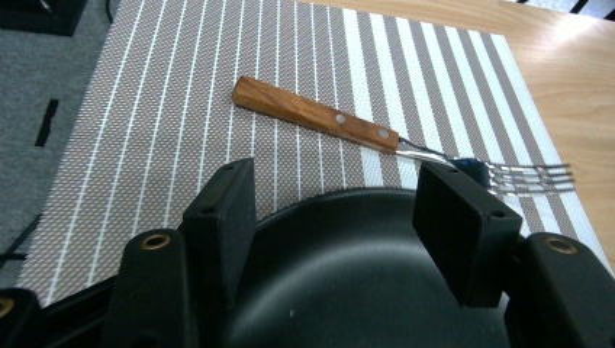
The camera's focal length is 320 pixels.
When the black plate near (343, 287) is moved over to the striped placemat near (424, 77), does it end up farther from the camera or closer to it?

Farther.

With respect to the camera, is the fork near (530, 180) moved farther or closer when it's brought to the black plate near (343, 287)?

Closer.

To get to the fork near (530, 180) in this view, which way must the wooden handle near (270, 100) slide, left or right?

Right.

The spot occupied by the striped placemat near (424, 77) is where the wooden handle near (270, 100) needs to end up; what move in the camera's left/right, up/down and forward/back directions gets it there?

10.6 cm to the right / 3.0 cm up / 5.5 cm forward.

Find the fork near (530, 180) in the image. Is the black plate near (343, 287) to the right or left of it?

Left.

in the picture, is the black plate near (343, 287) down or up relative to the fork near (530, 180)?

Down.

